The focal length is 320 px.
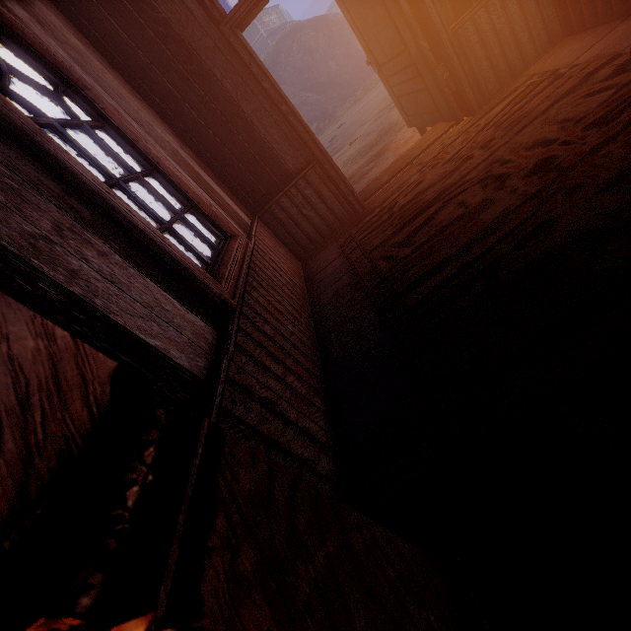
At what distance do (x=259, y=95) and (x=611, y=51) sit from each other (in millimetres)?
3105

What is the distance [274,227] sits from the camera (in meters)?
4.00

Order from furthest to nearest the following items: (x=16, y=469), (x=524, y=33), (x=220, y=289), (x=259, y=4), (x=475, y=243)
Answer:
1. (x=524, y=33)
2. (x=259, y=4)
3. (x=475, y=243)
4. (x=220, y=289)
5. (x=16, y=469)

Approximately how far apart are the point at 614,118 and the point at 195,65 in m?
3.54

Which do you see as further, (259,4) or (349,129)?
(349,129)

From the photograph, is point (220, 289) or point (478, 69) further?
point (478, 69)

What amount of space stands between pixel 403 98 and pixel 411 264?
11.6ft

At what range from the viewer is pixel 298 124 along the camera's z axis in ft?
11.3

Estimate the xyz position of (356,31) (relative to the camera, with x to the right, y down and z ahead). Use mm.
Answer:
(571, -3969, 4402)

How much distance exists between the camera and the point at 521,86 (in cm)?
325

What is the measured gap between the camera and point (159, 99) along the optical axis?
3.27 meters

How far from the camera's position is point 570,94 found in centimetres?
250

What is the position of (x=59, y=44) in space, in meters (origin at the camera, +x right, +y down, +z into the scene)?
(-1.91, -2.02, 2.36)

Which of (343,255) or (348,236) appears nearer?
(343,255)

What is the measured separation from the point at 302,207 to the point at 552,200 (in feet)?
8.78

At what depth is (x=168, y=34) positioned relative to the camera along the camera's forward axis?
3031 mm

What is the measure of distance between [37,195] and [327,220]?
10.4ft

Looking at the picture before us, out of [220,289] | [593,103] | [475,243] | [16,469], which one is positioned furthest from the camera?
[593,103]

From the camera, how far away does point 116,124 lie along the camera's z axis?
2.14 m

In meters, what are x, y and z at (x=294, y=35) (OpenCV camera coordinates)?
(-2.09, -27.60, 31.16)

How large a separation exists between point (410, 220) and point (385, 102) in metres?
14.6

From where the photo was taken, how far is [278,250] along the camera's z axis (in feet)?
12.0

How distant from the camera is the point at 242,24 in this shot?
3006 millimetres
